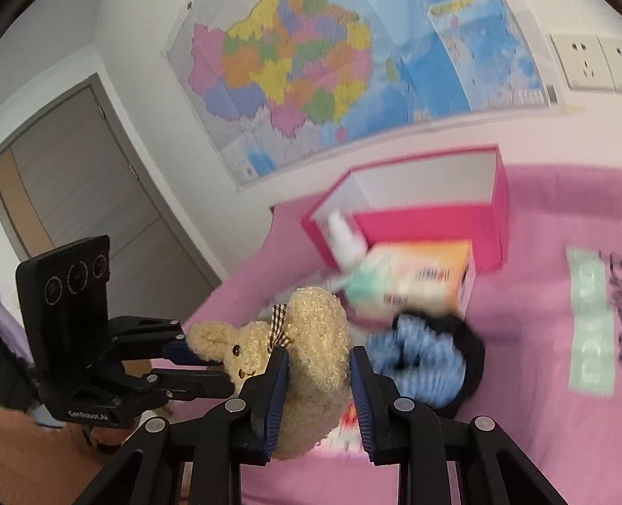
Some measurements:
depth of the point at (530, 266)
In inches, please. Say it as you would aloud.
=> Nine inches.
Could you check which is nearer to the camera, the point at (443, 433) or the point at (111, 405)?
=> The point at (443, 433).
Could you work out the distance between the point at (172, 235) and the point at (530, 266) in inches? Say it as you would aloud.
=> Sixty-three inches.
